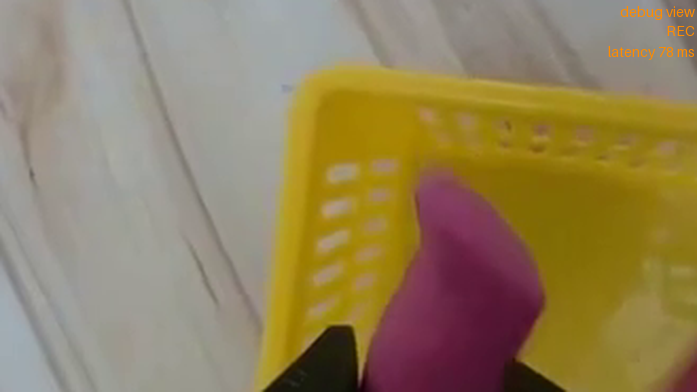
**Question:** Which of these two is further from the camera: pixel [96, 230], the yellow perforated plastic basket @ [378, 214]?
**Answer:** pixel [96, 230]

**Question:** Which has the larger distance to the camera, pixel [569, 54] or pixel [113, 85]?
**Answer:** pixel [113, 85]

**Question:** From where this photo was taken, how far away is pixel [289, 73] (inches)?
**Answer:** 7.0 inches

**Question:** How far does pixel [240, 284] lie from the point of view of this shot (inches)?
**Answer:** 7.4 inches

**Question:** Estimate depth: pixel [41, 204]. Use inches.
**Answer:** 7.9 inches

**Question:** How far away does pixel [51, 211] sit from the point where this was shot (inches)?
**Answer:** 7.9 inches

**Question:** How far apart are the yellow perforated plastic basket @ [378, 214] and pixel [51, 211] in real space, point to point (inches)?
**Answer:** 4.0 inches

